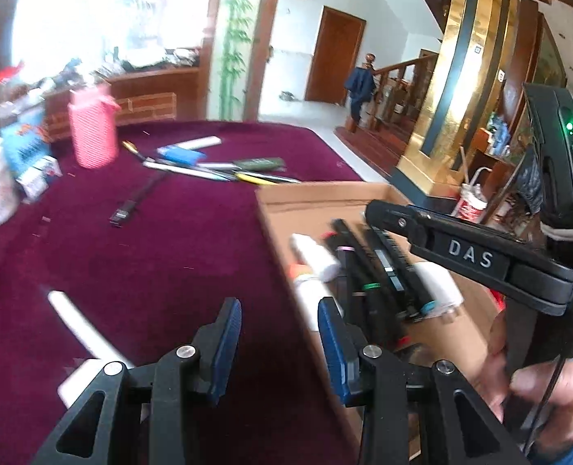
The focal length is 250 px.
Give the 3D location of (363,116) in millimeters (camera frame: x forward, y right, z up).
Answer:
(3182, 1089, 1638)

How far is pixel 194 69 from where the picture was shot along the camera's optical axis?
0.871m

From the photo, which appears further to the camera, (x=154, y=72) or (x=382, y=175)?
(x=382, y=175)

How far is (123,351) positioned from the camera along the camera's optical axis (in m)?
0.156

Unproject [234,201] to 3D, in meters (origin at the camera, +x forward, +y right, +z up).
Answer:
(0.332, -0.070, 0.041)

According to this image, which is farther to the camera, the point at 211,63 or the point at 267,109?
the point at 267,109

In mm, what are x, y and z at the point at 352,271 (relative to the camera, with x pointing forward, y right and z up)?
(231, 63, -37)

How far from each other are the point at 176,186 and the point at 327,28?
5.034 meters

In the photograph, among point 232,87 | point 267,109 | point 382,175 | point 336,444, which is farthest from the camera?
point 267,109

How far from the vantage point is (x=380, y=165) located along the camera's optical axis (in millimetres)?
2427

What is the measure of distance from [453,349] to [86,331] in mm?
343

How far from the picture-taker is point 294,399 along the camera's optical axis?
16.1 centimetres

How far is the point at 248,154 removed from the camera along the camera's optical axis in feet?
1.471

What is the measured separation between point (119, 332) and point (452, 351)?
0.316 m

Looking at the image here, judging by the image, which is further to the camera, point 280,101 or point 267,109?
point 280,101

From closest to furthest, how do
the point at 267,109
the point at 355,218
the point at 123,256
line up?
the point at 123,256, the point at 355,218, the point at 267,109

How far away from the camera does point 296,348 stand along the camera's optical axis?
195 mm

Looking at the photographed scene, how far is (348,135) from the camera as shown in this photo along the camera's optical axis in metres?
2.971

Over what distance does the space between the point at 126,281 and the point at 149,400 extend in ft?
0.607

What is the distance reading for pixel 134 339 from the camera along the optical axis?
167mm

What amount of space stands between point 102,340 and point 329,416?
0.617ft

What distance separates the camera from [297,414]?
151 millimetres

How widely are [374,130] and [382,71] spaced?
81.8cm
